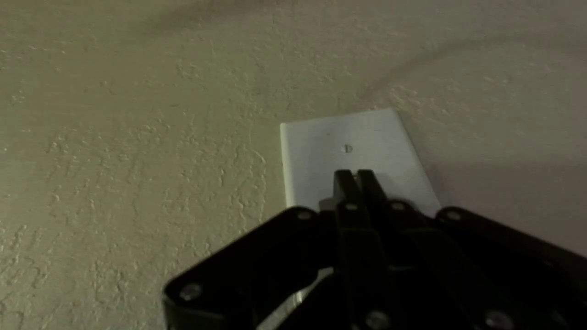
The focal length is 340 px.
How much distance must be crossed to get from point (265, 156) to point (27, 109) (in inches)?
8.69

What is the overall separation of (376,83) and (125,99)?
0.669 feet

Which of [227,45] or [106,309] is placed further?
[227,45]

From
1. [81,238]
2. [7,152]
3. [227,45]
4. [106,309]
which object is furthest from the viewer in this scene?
[227,45]

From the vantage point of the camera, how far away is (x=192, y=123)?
0.249 meters

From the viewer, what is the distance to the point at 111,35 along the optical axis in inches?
13.97

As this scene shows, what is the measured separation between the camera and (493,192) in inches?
7.26

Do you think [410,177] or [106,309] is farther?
[410,177]

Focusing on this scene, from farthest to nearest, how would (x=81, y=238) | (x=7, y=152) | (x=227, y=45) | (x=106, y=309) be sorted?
(x=227, y=45), (x=7, y=152), (x=81, y=238), (x=106, y=309)

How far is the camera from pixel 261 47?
12.15 inches

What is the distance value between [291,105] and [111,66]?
18.8 centimetres

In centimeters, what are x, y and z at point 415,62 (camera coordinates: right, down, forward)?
(9.6, -8.3, 26.9)

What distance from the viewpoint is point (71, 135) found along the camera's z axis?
25.6cm

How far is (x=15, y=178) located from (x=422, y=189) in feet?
0.875

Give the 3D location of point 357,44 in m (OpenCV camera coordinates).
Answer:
(0.054, -0.107, 0.294)

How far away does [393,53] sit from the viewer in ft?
0.916

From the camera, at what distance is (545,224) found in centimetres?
17.0

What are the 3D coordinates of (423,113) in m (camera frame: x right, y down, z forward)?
(0.087, -0.036, 0.230)

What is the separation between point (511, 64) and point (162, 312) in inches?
11.16

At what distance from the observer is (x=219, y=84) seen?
0.278m

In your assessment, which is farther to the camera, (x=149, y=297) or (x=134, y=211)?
(x=134, y=211)

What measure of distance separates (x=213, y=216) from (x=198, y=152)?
56 mm

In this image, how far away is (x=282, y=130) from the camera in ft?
0.759
